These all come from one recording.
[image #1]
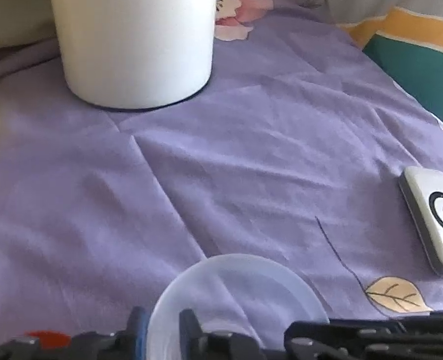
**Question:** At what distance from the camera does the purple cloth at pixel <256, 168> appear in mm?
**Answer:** 283 mm, roughly.

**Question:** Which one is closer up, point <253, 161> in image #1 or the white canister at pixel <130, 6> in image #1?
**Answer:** It's the white canister at pixel <130, 6> in image #1.

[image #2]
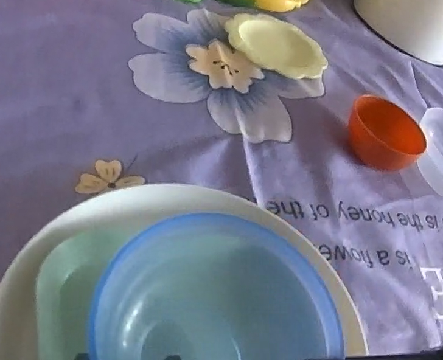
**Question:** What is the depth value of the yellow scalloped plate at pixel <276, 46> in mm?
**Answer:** Around 419 mm.

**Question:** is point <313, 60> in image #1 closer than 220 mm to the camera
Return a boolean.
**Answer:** false

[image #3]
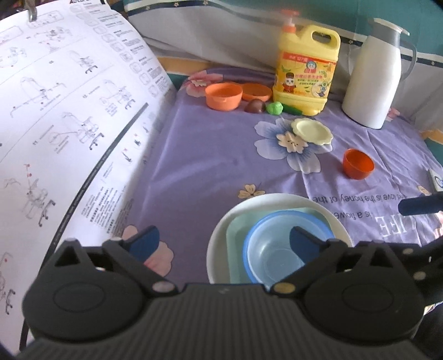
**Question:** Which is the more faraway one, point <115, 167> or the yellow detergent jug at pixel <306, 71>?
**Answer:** My answer is the yellow detergent jug at pixel <306, 71>.

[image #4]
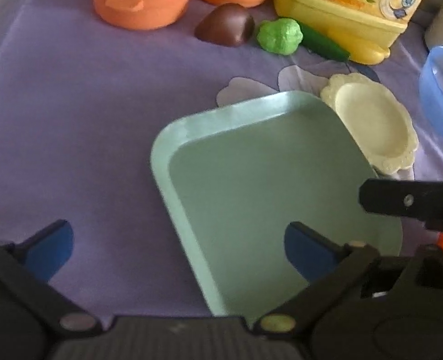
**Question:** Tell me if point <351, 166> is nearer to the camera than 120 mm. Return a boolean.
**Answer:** false

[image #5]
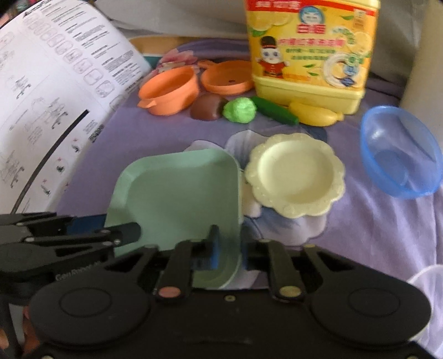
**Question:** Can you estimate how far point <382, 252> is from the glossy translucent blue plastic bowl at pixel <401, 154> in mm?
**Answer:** Just about 128 mm.

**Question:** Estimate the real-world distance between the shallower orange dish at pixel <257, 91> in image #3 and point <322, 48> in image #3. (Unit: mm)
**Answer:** Roughly 217 mm in a straight line.

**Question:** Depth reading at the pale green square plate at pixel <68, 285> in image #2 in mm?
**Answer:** Roughly 209 mm.

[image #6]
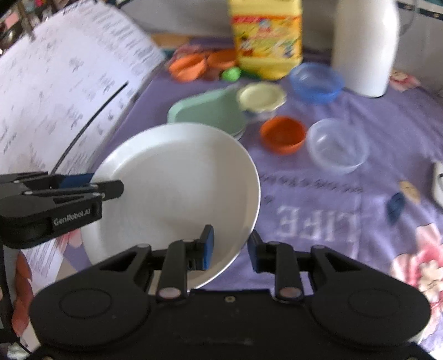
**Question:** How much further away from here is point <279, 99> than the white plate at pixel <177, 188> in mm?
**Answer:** 178 mm more distance.

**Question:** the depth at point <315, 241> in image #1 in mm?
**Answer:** It's 248 mm away.

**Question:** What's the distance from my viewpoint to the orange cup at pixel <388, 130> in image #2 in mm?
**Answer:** Roughly 360 mm.

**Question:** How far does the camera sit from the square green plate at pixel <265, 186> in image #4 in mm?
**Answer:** It's about 217 mm away.

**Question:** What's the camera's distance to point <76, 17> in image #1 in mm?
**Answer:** Looks like 253 mm.

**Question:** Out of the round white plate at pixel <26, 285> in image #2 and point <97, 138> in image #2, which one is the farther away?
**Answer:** Point <97, 138> in image #2 is the more distant one.

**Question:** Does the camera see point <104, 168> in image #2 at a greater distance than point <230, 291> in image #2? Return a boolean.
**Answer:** true

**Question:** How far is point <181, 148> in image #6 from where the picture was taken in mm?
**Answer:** Close to 207 mm.

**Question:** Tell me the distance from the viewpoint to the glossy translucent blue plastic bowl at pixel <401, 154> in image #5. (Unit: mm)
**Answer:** Around 183 mm.

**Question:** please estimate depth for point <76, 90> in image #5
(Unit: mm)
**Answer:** About 303 mm.

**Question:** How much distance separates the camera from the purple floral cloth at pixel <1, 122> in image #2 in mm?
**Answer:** 274 mm or so.

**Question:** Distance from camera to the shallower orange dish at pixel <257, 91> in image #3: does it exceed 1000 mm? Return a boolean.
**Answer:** false

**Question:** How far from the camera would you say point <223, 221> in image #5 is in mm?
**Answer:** Roughly 166 mm.

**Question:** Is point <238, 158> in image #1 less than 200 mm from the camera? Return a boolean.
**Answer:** false

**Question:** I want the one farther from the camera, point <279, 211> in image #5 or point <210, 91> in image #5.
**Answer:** Farther: point <210, 91> in image #5

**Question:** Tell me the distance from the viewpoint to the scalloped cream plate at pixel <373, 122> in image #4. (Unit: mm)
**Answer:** Depth: 266 mm.

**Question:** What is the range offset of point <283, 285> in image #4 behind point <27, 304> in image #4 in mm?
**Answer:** It's 127 mm farther away.

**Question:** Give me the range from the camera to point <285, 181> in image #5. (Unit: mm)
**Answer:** Roughly 193 mm from the viewpoint.

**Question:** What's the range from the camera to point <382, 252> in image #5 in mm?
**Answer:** Roughly 137 mm from the viewpoint.

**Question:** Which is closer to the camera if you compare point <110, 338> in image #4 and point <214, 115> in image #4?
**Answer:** That would be point <110, 338> in image #4.

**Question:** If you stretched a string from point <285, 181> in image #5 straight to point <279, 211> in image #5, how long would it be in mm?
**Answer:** Estimated: 33 mm.

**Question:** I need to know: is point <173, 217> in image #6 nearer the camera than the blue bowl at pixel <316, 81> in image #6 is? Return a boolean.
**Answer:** true

